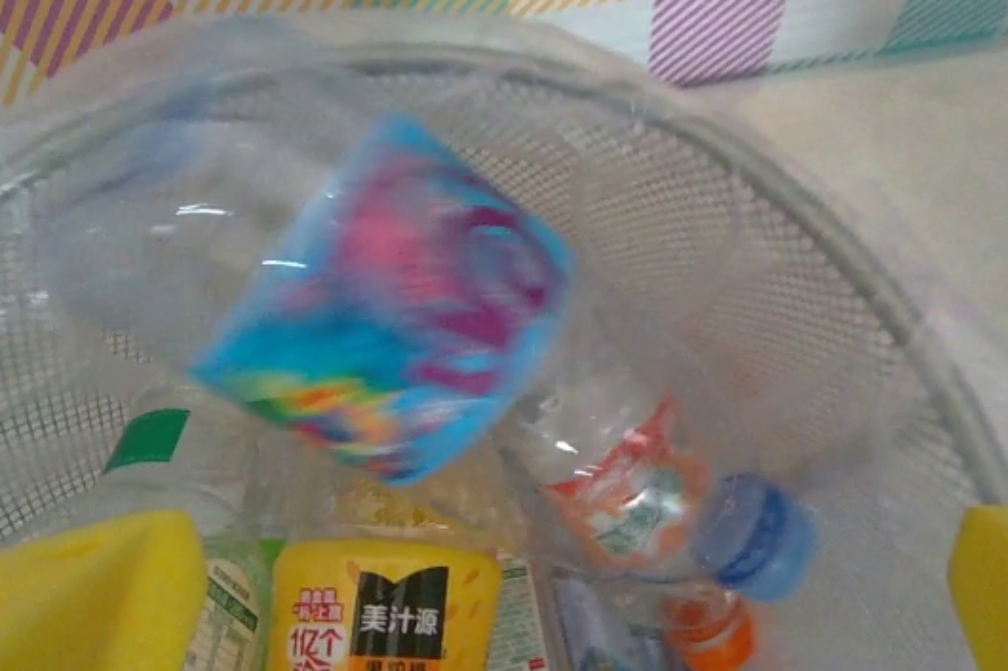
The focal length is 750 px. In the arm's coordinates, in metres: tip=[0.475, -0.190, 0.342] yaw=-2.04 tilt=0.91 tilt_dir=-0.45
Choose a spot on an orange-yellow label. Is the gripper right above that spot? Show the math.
Orange-yellow label: pixel (381, 626)
Spot straight below the gripper: (585, 611)
Offset right in the image ≈ -0.049 m
Offset up in the image ≈ -0.008 m
Image right, in the arm's axes = (cos(yaw), sin(yaw)) = (cos(-2.04), sin(-2.04)) = (-0.452, -0.892)
Image up, in the arm's axes = (-sin(yaw), cos(yaw)) = (0.892, -0.452)
Move = offset right × image right + offset up × image up = -0.049 × (-0.452, -0.892) + (-0.008) × (0.892, -0.452) = (0.015, 0.047) m
New position = tip + move = (0.475, -0.190) + (0.015, 0.047) = (0.490, -0.143) m
Distance to move = √(0.015² + 0.047²) = 0.049 m
Lined up (within 0.02 m)? 0.049 ≥ 0.02, so no
